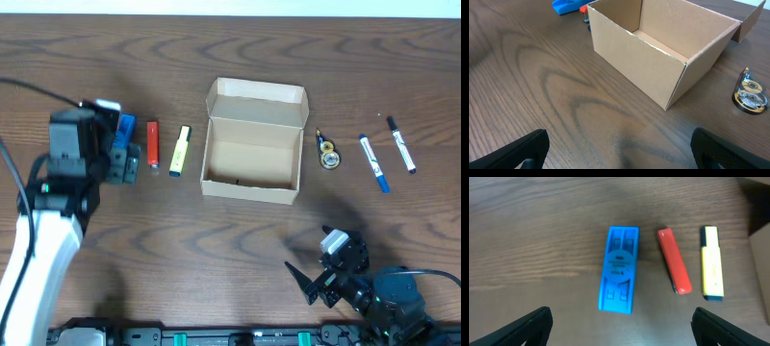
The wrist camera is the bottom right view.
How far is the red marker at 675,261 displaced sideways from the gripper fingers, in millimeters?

My estimate is 78 mm right.

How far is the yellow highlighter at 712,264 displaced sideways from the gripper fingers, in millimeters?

My estimate is 138 mm right.

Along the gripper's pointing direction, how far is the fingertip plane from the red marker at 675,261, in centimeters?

12.5 cm more.

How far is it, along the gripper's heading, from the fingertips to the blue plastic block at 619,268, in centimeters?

I'd say 13.9 cm.

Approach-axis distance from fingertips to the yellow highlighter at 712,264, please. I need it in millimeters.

133 mm in the pointing direction.

